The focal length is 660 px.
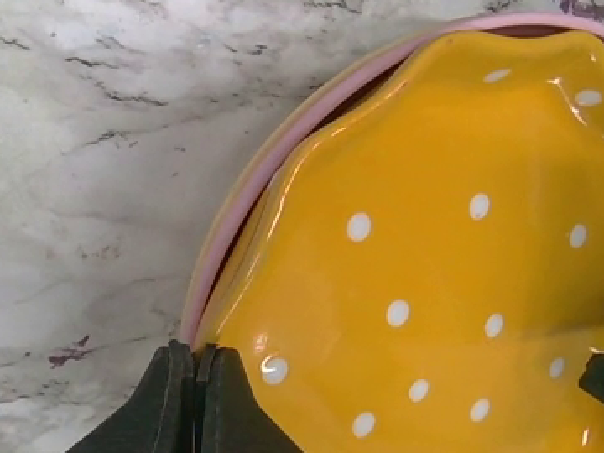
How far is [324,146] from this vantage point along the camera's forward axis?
0.164m

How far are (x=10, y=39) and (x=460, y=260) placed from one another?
0.140 meters

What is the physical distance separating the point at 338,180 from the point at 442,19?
7.8cm

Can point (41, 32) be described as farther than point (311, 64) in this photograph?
No

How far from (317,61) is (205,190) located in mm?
52

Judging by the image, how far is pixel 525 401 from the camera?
9.20 inches

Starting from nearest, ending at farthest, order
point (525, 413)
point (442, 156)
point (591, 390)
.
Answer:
point (442, 156), point (591, 390), point (525, 413)

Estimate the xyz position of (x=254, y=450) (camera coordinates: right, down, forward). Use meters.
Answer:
(-0.006, 0.029, 0.084)

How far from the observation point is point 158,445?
0.085 m

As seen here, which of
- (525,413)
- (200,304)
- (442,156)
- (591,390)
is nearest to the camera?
(200,304)

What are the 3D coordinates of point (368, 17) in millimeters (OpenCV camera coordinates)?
(19, -63, 207)

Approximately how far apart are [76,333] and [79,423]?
0.109ft

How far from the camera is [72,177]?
0.183m

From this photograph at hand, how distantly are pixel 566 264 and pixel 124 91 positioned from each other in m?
0.152

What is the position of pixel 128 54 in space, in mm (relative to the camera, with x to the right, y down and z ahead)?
(-48, -47, 180)

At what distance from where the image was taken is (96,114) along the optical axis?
181 mm

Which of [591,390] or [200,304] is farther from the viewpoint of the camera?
[591,390]

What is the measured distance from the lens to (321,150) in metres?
0.163

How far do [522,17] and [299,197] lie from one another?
3.00 inches

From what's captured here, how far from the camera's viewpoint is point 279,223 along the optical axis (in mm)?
160

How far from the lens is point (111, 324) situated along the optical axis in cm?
20.0

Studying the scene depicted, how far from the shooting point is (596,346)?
0.244 m

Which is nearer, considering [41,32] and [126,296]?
[41,32]
